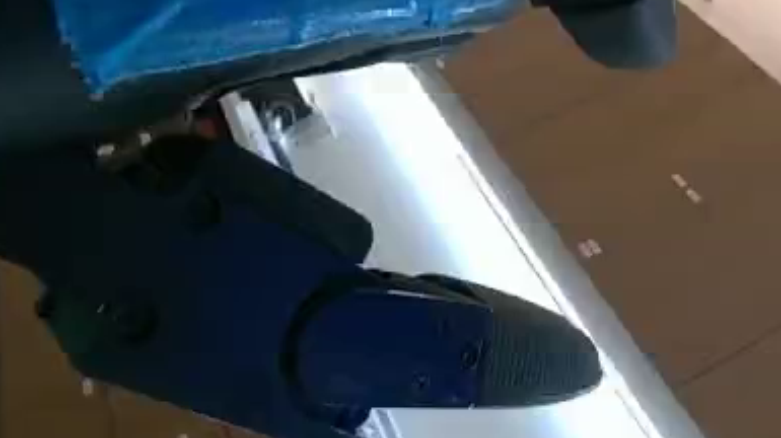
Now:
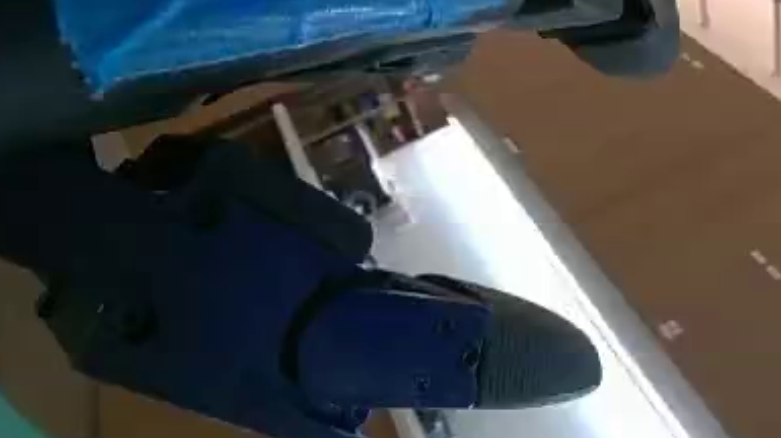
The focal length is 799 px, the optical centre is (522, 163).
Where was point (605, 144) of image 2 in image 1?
[533, 63]
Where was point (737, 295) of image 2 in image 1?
[656, 216]
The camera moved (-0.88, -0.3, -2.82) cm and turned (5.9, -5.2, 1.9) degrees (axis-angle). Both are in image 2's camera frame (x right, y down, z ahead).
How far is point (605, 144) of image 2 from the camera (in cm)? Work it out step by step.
Same point in image 1: (533, 63)
Lens distortion: small
Corrected for the turn = (533, 63) rotated by (-5.9, 5.2, -1.9) degrees = (604, 144)
Parallax in x = 604 - 605 = -1 px, too small to triangulate
Estimated depth: about 282.3 cm
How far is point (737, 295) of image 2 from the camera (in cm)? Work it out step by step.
Same point in image 1: (656, 216)
Lens distortion: small
Corrected for the turn = (656, 216) rotated by (-5.9, 5.2, -1.9) degrees = (737, 296)
Parallax in y = 296 - 295 = 1 px, too small to triangulate
Estimated depth: about 222.4 cm
